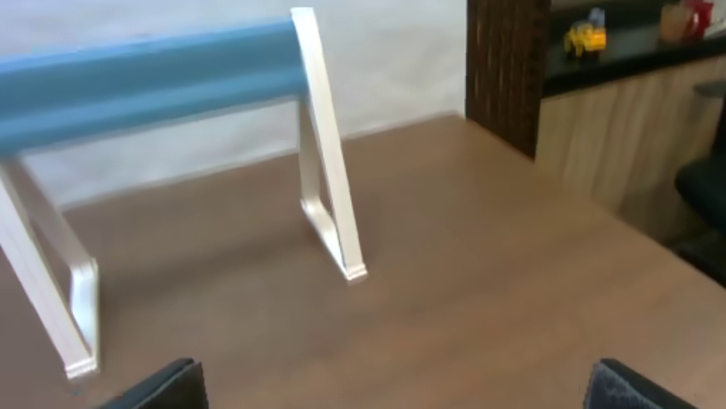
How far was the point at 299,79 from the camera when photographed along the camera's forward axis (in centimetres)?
44.9

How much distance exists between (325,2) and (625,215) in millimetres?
1274

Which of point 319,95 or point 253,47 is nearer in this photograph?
point 253,47

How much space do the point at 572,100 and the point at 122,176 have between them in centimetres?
101.1

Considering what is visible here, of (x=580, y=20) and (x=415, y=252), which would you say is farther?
(x=580, y=20)

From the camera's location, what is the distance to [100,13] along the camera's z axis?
0.621 metres

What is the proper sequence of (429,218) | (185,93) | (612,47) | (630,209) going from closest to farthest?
(185,93)
(429,218)
(612,47)
(630,209)

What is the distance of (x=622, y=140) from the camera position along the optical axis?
1.314 metres

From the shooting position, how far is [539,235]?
1.948ft

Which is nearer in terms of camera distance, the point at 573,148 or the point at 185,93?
the point at 185,93

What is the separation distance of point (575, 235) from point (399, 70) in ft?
1.416

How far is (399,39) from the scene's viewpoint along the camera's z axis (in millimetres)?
815

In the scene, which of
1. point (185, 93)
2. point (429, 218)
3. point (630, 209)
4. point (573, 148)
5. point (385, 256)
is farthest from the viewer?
point (630, 209)

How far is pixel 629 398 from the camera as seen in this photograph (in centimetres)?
7.5

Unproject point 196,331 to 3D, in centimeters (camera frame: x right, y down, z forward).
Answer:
(-17.4, 13.3, 49.8)

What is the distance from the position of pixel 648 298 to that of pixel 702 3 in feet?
3.146

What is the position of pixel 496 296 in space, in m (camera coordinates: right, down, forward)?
(0.150, 0.103, 0.511)

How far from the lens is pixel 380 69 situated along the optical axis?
827 millimetres

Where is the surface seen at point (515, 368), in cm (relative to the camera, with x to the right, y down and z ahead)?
(14.7, 15.8, 43.6)

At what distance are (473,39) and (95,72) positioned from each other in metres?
0.687

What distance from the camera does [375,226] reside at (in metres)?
0.630

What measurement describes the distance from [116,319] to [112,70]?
273 mm

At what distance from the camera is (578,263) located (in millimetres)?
547
